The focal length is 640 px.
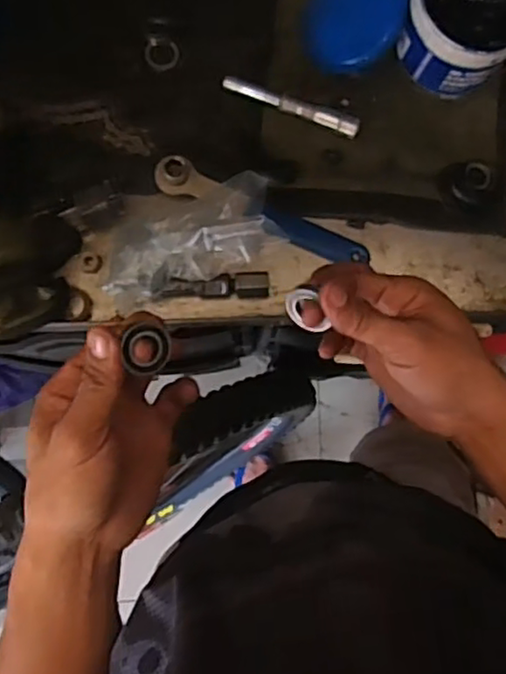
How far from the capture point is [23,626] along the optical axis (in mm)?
361

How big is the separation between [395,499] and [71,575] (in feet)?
0.822

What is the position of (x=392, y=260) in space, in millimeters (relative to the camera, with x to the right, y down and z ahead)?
(125, -69, 565)

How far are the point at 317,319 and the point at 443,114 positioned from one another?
30.0cm

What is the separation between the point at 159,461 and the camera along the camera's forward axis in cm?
40.8

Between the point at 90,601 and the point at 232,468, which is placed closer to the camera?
the point at 90,601

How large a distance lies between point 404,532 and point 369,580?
0.065 m

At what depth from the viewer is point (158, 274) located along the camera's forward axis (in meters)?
0.536

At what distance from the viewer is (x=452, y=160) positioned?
1.840 feet

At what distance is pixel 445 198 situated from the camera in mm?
555

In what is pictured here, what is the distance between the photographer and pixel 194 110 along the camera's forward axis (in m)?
0.575

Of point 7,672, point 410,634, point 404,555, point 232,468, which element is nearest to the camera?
point 410,634

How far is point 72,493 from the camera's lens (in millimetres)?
351

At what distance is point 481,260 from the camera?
1.856 feet

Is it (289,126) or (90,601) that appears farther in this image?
(289,126)

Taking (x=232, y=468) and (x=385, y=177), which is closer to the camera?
(x=385, y=177)

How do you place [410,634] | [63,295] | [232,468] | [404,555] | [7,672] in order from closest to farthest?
[410,634], [7,672], [404,555], [63,295], [232,468]

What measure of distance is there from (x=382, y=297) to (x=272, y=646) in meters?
0.210

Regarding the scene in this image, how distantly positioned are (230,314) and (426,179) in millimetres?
210

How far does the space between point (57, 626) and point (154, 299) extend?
0.908 feet

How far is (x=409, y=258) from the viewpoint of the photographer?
0.563 m

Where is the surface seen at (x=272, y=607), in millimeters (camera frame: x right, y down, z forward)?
(12, 159, 381)

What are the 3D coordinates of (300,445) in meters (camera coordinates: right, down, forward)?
(0.105, 0.234, 1.396)
